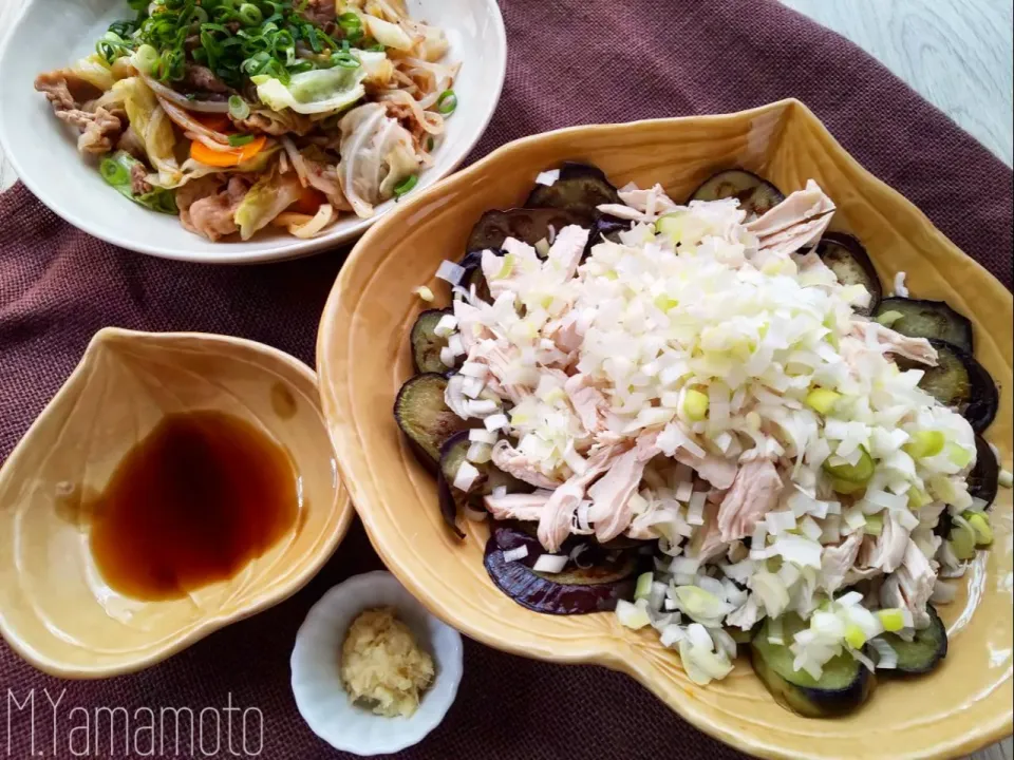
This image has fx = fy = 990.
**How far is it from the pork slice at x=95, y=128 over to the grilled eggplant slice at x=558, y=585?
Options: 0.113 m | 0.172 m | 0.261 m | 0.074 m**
0.261 m

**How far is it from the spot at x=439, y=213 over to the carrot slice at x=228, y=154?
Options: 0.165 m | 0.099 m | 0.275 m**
0.099 m

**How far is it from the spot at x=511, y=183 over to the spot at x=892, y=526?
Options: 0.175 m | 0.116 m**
0.175 m

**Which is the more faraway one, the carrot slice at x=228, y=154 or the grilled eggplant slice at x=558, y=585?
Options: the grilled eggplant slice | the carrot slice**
the carrot slice

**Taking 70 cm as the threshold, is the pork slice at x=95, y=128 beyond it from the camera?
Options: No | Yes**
No

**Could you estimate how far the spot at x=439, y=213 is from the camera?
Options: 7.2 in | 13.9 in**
13.9 in

